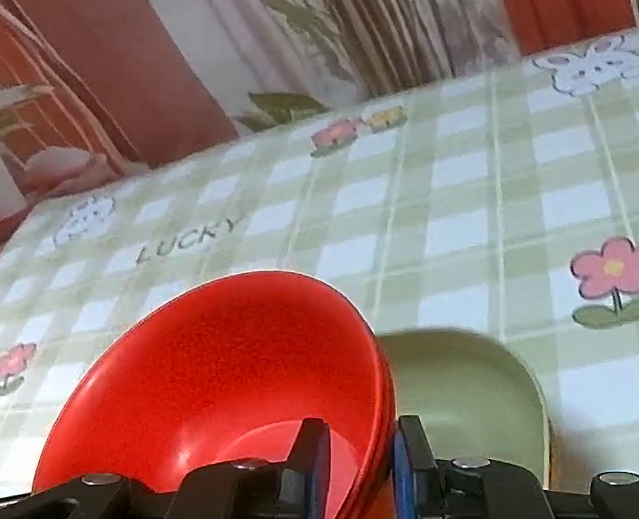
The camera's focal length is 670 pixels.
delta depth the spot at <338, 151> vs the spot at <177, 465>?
305mm
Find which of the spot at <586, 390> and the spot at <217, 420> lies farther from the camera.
the spot at <586, 390>
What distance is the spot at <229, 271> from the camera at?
442mm
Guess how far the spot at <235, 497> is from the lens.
87mm
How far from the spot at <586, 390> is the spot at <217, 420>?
147mm
